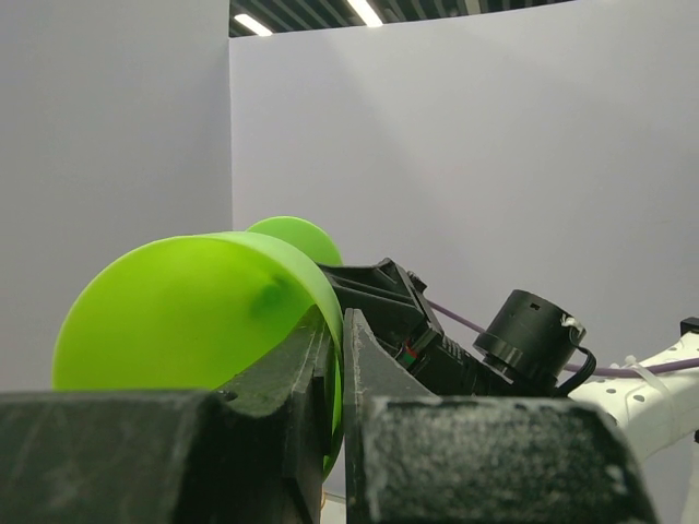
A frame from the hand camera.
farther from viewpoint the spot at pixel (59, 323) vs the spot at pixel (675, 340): The spot at pixel (675, 340).
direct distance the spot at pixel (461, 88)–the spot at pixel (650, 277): 0.465 m.
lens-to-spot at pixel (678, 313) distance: 0.700 m.
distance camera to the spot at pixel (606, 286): 0.731 m.
